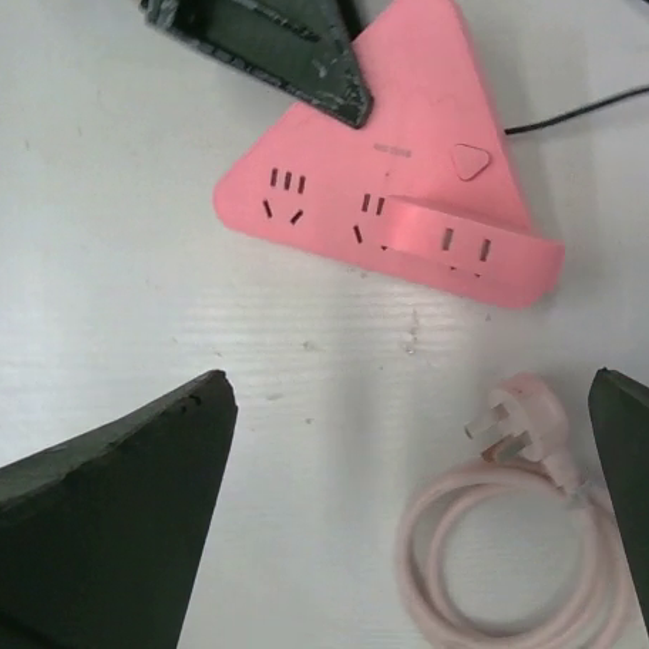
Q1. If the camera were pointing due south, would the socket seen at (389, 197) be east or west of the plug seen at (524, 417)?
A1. east

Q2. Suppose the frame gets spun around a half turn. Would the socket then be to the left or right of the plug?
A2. right

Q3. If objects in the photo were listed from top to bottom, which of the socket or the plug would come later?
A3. the plug

